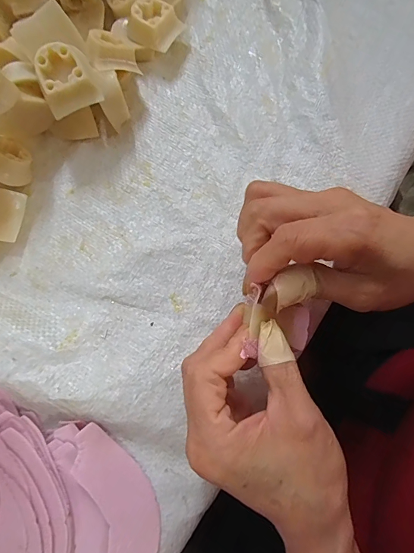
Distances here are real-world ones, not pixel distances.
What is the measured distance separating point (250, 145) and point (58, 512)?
292 mm

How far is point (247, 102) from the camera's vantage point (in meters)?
0.30

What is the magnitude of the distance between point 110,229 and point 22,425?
148mm

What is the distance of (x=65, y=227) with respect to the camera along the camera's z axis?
281 millimetres

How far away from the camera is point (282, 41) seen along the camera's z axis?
31.4 centimetres

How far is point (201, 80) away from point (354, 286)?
0.760 ft

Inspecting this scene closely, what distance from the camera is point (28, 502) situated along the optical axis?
0.21 m

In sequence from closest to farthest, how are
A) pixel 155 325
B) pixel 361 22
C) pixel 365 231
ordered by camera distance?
pixel 365 231, pixel 155 325, pixel 361 22

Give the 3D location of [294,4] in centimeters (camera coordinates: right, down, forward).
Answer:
(7.8, -24.2, 31.5)

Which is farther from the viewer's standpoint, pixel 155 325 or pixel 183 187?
pixel 183 187

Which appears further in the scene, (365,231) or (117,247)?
(117,247)

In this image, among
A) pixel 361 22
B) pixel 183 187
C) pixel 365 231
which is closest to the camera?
pixel 365 231

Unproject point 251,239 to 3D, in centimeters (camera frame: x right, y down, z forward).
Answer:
(2.4, -2.0, 19.0)

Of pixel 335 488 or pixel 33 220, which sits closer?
pixel 335 488

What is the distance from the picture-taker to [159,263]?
0.27m

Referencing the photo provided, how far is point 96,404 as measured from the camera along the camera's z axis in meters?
0.23

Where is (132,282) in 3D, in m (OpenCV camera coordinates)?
(-0.057, 0.005, 0.268)

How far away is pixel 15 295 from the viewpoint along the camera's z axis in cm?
26.7

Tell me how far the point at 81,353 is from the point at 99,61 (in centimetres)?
21.4

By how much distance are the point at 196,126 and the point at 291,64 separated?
0.333 feet

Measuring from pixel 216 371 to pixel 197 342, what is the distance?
0.257ft

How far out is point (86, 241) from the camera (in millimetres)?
277

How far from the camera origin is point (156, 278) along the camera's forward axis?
0.883 ft
